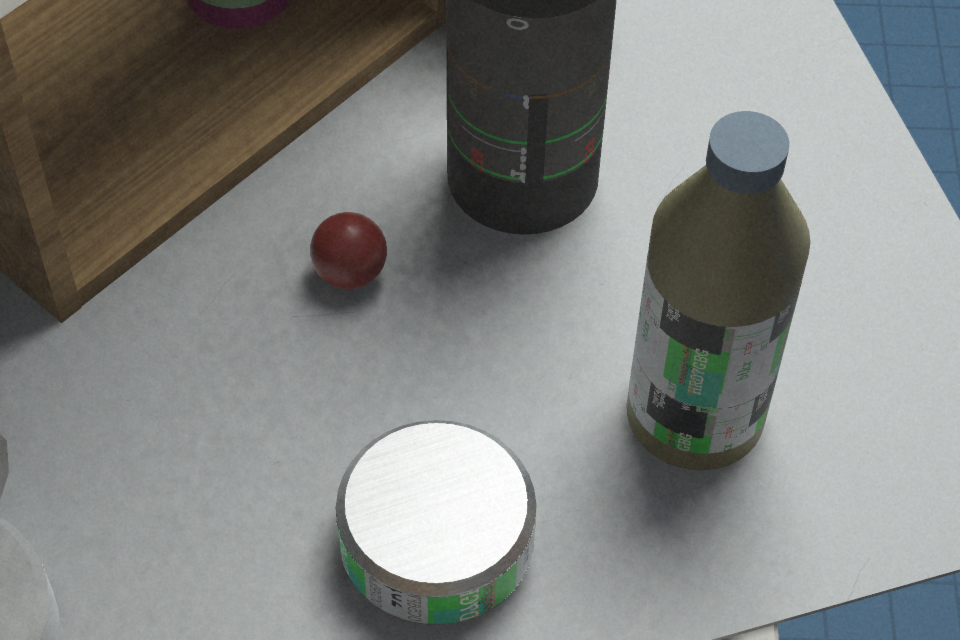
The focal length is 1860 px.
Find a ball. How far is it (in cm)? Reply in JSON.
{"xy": [348, 250], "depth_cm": 86.1}
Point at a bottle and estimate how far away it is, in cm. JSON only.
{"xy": [718, 300], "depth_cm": 72.8}
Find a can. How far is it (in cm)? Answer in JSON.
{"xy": [436, 522], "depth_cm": 77.7}
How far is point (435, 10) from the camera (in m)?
0.977
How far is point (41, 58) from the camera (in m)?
0.955
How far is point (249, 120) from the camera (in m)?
0.933
